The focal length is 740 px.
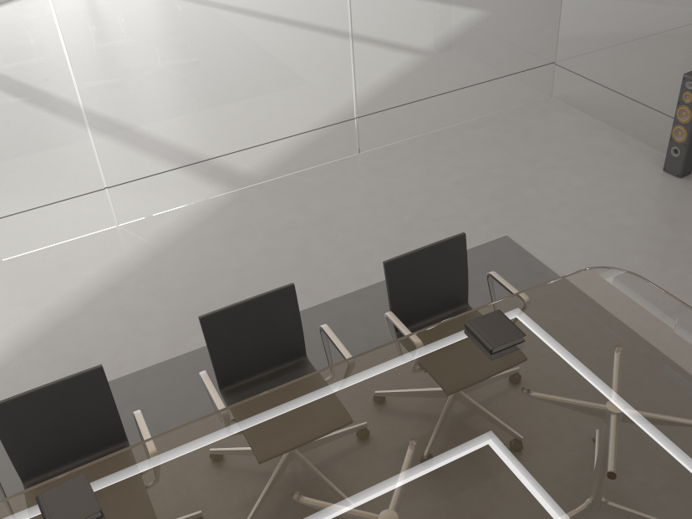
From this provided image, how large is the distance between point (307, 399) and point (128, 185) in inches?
113

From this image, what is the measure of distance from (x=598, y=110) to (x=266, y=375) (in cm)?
393

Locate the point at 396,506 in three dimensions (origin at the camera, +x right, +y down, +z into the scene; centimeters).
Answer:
(16, 76, 227)

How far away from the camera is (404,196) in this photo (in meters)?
5.18

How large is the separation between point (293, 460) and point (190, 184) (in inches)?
124

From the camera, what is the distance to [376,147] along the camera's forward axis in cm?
579

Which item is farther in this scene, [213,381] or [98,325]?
[98,325]

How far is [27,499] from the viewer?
94.1 inches

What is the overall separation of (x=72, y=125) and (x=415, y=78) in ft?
8.20

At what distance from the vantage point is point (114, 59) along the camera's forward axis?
455cm

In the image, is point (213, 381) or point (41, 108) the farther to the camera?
point (41, 108)

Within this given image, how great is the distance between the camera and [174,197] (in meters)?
5.20

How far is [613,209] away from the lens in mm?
4870

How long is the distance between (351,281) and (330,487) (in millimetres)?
2166

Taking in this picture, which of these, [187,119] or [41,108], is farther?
[187,119]

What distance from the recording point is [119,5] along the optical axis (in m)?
4.41

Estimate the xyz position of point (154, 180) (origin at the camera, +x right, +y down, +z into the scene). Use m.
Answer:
(-1.31, -0.54, 5.06)

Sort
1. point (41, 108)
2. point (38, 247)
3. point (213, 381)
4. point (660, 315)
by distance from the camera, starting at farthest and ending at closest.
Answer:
1. point (38, 247)
2. point (41, 108)
3. point (213, 381)
4. point (660, 315)

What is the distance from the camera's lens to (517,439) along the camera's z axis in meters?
2.46

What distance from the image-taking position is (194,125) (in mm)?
5003

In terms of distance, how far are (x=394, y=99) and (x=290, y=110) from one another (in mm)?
850

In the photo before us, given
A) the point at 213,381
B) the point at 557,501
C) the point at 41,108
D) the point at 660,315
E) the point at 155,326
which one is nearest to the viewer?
the point at 557,501

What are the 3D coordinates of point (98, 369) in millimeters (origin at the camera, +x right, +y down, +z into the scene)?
(-927, 413, 2765)
